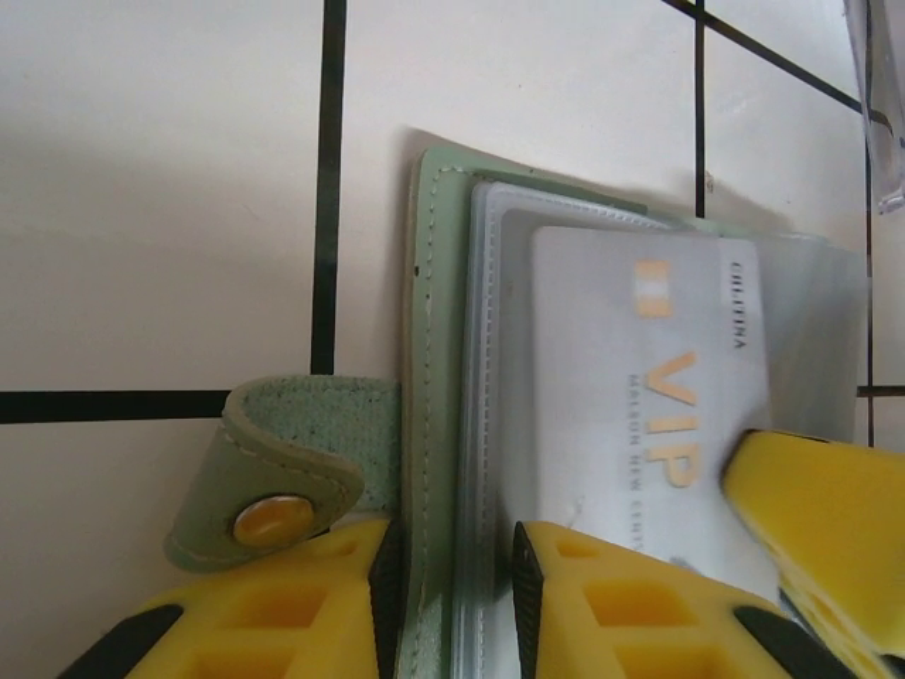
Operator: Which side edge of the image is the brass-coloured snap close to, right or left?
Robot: left
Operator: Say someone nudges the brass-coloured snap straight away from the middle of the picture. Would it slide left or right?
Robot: left
